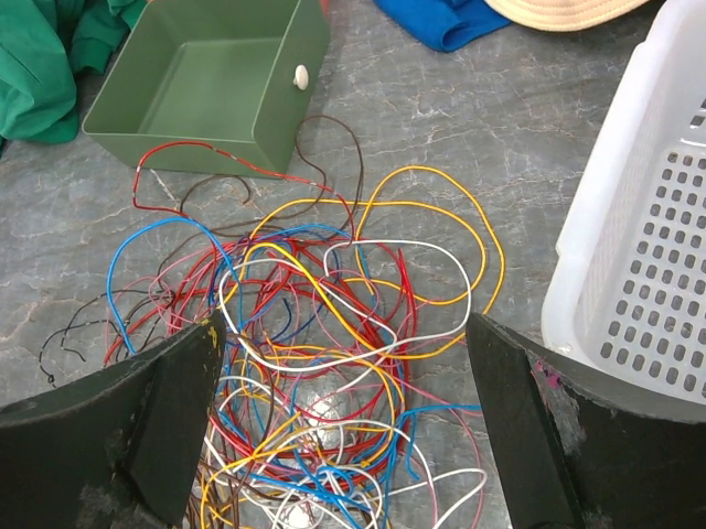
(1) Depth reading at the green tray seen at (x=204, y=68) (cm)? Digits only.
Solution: 48.8
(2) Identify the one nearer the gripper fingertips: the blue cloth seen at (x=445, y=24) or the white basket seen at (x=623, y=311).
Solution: white basket
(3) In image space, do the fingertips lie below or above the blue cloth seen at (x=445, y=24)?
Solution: below
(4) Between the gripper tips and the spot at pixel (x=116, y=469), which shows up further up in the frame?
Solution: the gripper tips
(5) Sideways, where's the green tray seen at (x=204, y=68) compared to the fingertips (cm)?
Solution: 16.2 to the left
